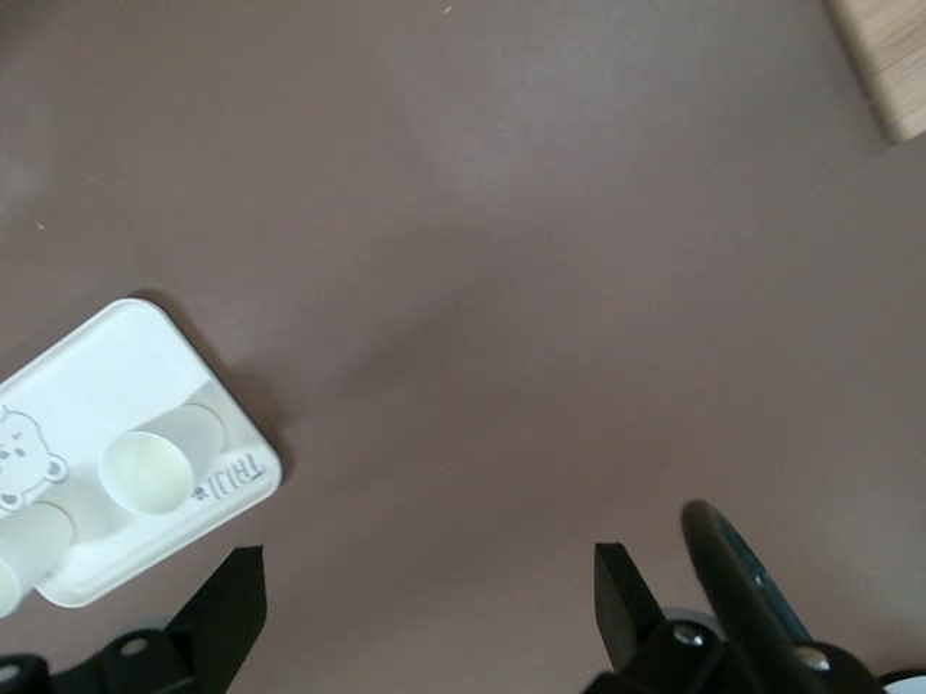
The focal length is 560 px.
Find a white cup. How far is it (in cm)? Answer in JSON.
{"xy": [152, 466], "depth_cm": 45.5}
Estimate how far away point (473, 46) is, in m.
0.419
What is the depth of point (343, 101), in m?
0.434
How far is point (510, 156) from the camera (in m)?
0.440
